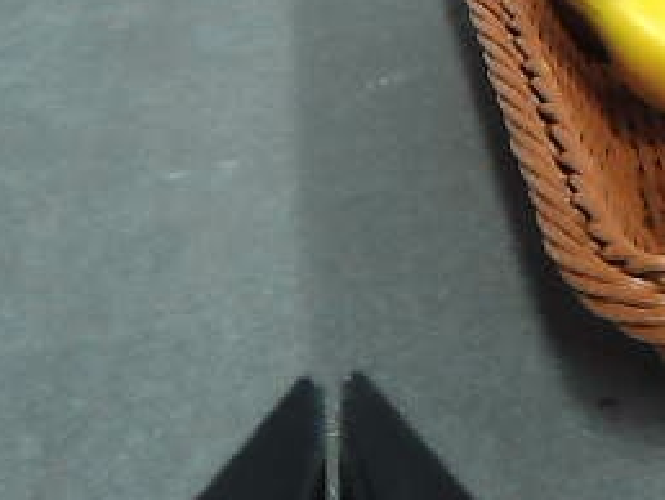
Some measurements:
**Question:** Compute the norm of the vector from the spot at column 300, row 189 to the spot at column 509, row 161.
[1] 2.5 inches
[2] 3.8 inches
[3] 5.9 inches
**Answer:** [1] 2.5 inches

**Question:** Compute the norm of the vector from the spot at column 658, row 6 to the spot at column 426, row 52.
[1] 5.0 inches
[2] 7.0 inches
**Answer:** [1] 5.0 inches

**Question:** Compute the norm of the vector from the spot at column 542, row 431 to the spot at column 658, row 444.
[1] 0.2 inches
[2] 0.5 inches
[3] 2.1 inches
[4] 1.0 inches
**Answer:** [4] 1.0 inches

